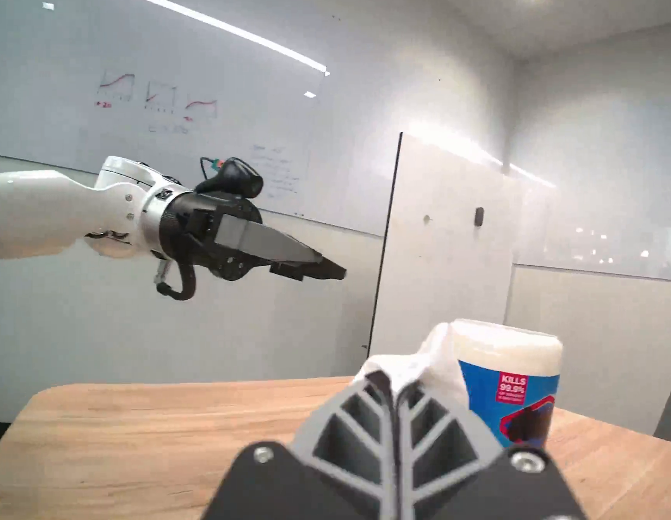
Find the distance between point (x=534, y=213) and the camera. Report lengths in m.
2.77
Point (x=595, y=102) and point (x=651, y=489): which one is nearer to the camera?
point (x=651, y=489)
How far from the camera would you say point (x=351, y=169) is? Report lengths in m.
2.28
